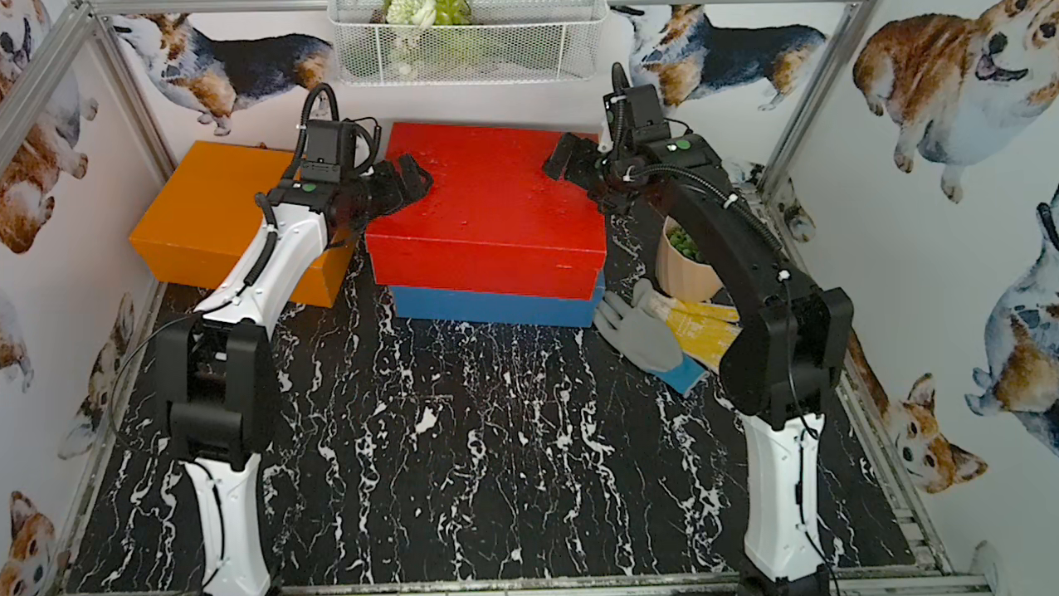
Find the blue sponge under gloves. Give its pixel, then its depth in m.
(687, 373), 0.974 m
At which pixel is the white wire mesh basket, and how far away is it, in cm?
(545, 28), 85.7 cm
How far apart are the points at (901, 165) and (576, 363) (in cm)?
57.0
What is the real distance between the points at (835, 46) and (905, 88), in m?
0.14
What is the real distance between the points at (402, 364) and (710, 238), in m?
0.54
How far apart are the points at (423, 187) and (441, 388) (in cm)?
32.7
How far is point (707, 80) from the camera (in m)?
1.11
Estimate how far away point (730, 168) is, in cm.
124.7
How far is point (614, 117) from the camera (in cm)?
75.8
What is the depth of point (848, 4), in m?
0.97
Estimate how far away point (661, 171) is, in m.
0.67
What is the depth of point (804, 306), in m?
0.58
